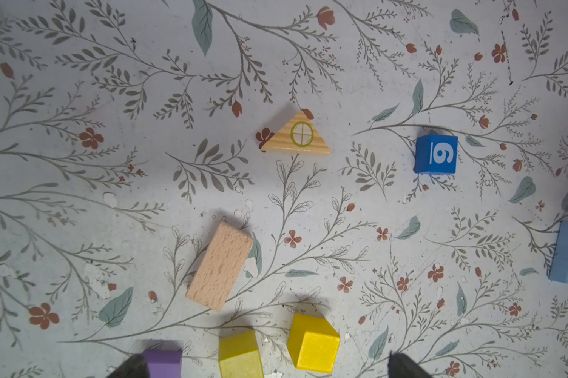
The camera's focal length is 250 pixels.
Q: Cropping away the upper part of the picture bit by bit, which of the triangle @ (298,139) or the tan block @ (223,261) is the last to remain? Return JSON.
A: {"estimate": "the tan block"}
Q: If someone looked at this image through the back of the sheet, on which side of the blue cube @ (434,146) would they see the light blue block @ (565,272), left or right? Return JSON.
A: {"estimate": "left"}
Q: Seen from the reverse side of a transparent slide of this photo, which side of the tan block @ (223,261) is the blue cube @ (434,146) on: left or right? Return JSON.
A: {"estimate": "left"}
Q: Of the two ends of the x-interval covering the triangle @ (298,139) and the light blue block @ (565,272), which, right or left, is set by the light blue block @ (565,272)? Return JSON.
A: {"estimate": "right"}
